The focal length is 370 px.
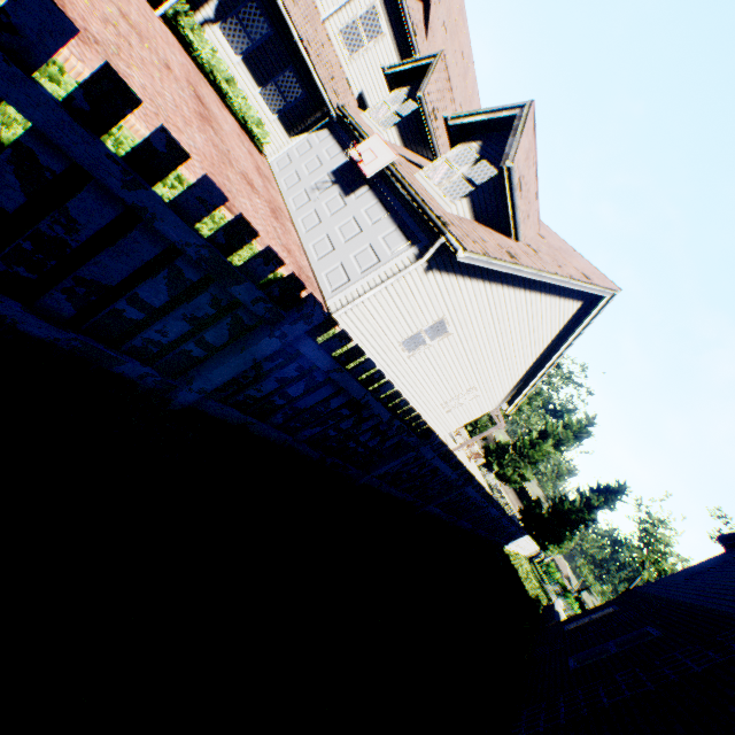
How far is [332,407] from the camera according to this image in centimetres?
311

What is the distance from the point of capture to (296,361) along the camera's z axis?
2.51m

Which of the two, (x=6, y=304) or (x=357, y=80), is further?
(x=357, y=80)

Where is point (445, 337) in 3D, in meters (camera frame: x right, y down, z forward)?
(2.38, -0.93, 11.28)

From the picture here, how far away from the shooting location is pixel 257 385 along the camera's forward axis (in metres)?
2.56

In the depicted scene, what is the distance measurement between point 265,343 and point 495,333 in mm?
11099

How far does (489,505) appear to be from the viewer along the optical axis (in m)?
8.49

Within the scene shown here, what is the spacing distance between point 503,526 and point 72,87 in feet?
47.6

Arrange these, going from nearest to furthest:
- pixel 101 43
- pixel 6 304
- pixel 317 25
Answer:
pixel 6 304 < pixel 101 43 < pixel 317 25

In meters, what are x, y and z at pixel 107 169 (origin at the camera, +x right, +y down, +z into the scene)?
(-0.93, -0.71, 1.31)

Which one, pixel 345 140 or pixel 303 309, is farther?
pixel 345 140

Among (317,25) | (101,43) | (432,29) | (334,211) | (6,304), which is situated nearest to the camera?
(6,304)

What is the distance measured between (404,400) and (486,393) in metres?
12.8

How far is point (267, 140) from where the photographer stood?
14.0 metres

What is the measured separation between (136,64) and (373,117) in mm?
9664

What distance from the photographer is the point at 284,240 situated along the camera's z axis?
951 centimetres

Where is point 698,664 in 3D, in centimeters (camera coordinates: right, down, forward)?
(381, 341, 422)

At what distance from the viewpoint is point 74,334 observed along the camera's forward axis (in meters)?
1.77

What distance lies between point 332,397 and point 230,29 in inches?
597

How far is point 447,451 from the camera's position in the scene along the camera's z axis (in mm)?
4930

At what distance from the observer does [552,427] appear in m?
41.0

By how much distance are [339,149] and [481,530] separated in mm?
13647

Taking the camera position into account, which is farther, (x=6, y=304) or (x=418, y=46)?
(x=418, y=46)
